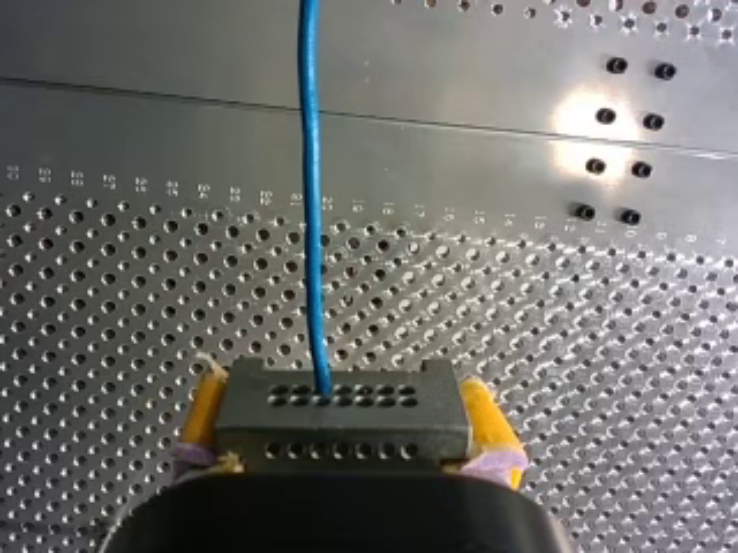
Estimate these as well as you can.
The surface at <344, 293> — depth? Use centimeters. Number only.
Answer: 46.7
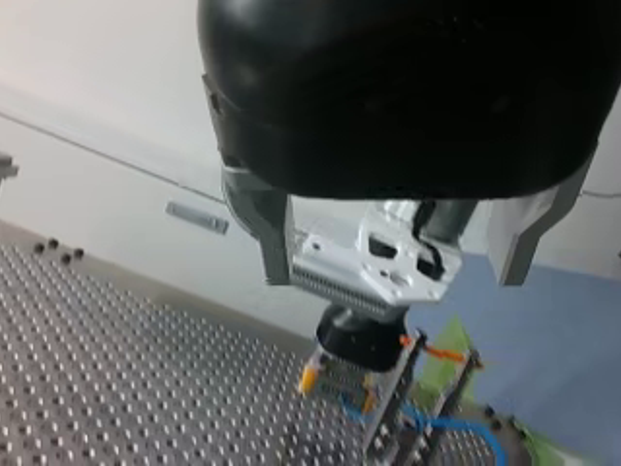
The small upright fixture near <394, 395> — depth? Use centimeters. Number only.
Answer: 26.0
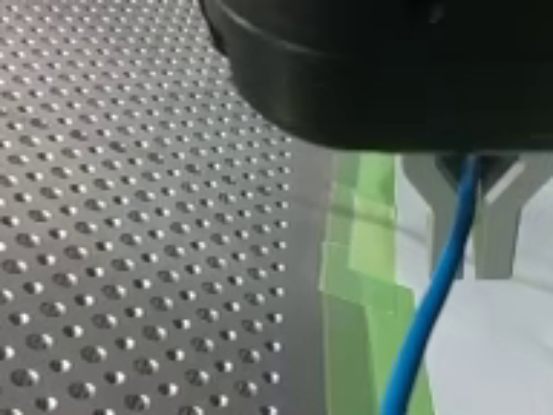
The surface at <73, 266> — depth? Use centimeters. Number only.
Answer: 39.0
